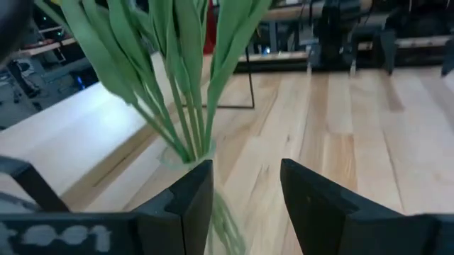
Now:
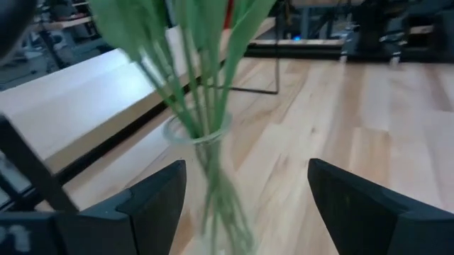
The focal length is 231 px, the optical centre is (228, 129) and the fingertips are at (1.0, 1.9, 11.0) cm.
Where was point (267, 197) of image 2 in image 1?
[254, 205]
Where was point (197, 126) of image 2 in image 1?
[187, 150]
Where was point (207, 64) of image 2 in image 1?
[192, 102]
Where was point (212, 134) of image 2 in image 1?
[202, 157]
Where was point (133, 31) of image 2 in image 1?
[127, 78]
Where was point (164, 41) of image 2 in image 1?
[154, 85]
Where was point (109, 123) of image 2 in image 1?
[109, 159]
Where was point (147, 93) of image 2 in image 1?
[139, 127]
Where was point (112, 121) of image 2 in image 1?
[111, 156]
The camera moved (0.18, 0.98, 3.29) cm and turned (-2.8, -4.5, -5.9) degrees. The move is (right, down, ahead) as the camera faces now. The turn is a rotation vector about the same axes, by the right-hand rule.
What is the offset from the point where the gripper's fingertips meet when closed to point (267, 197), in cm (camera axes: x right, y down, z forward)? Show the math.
Same point in image 1: (254, 205)
Lens distortion: small
Corrected for the turn = (254, 205) rotated by (2.8, 4.5, 5.9) degrees = (265, 197)
Parallax in x = 265 - 267 = -2 px, too small to triangulate
Depth by eye ~ 27.3 cm
Right of the camera = (x - centre x) * depth / focal length = (267 - 228) * 27.3 / 231 = 4.6 cm
Down from the camera = (y - centre y) * depth / focal length = (197 - 129) * 27.3 / 231 = 8.0 cm
Offset = (right, down, depth) - fingertips = (4.6, 8.0, 27.3) - (1.0, 1.9, 11.0) = (3.6, 6.1, 16.3) cm
Between the fingers? no
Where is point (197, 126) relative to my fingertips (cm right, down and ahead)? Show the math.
Same point in image 1: (187, 150)
Lens distortion: small, but the parallax is too slight for a reliable depth
Depth by eye ~ 14.9 cm
Right of the camera = (x - centre x) * depth / focal length = (197 - 228) * 14.9 / 231 = -2.0 cm
Down from the camera = (y - centre y) * depth / focal length = (126 - 129) * 14.9 / 231 = -0.2 cm
Offset = (right, down, depth) - fingertips = (-2.0, -0.2, 14.9) - (1.0, 1.9, 11.0) = (-3.0, -2.1, 3.9) cm
Between the fingers? no
